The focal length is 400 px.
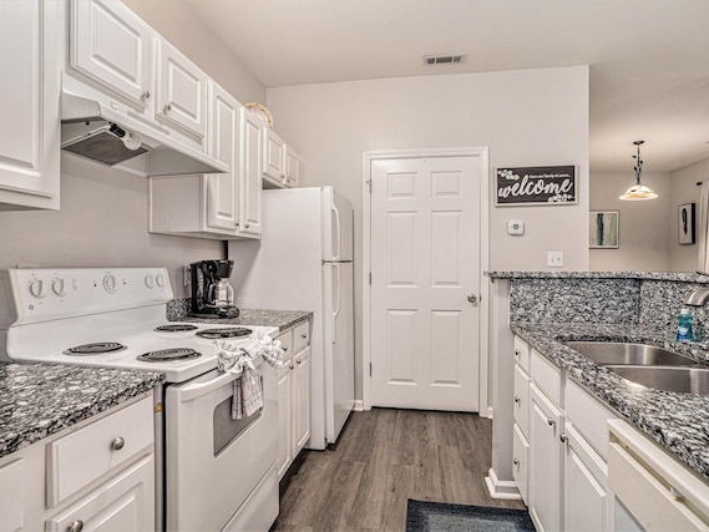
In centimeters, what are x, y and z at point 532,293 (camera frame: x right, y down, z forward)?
(91, 14, 205)

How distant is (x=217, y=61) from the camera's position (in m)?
2.71

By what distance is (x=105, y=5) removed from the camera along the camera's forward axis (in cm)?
137

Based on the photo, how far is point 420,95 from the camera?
3321mm

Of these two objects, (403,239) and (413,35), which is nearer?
(413,35)

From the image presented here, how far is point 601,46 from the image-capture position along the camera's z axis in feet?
9.37

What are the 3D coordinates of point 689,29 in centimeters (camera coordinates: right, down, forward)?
(220, -156, 265)

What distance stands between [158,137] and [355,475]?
6.48 ft

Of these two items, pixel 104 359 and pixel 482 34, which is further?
pixel 482 34

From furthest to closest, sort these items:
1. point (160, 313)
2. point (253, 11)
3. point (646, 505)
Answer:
1. point (253, 11)
2. point (160, 313)
3. point (646, 505)

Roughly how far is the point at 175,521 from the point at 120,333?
855 mm

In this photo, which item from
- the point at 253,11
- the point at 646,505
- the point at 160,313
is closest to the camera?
the point at 646,505

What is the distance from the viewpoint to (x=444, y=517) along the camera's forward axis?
1909 mm

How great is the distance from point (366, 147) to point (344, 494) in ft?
8.33

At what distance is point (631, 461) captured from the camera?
867mm

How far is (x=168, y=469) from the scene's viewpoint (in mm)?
1166

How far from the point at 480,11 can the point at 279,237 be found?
1.86 metres

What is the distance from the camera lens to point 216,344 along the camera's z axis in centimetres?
154

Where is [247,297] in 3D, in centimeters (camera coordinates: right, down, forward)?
(-70, 20, 261)

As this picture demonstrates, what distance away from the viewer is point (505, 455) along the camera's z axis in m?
2.08

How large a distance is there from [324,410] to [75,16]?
2259 mm

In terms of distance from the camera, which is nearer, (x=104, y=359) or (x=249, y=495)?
(x=104, y=359)

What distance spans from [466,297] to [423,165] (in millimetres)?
1135
